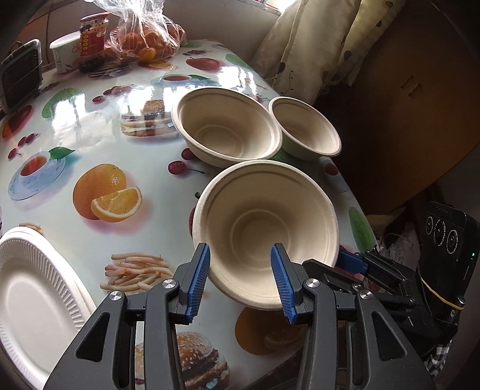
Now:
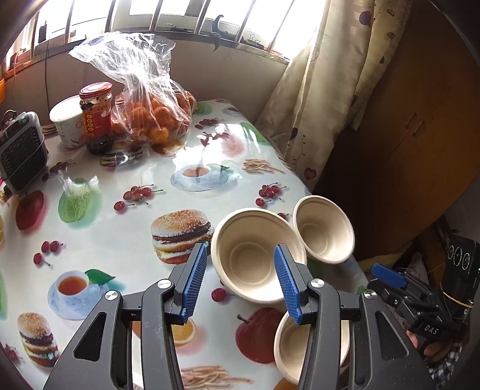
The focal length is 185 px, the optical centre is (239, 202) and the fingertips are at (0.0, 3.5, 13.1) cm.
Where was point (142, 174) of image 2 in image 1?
[125, 79]
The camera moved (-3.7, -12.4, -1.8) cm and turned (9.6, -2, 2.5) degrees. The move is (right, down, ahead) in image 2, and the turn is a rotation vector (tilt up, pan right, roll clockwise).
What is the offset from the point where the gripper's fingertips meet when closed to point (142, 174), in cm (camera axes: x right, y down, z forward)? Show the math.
Same point in image 1: (125, 79)
Lens distortion: too large to triangulate
Depth ≈ 29.3 cm
Right of the camera ≈ -17.0 cm
Down from the camera ≈ -4.9 cm
Offset = (right, down, depth) - fingertips = (-17.0, -4.9, 29.3) - (0.0, 3.5, 13.1) = (-17.0, -8.4, 16.2) cm
Would the fingertips close on that exact spot? no
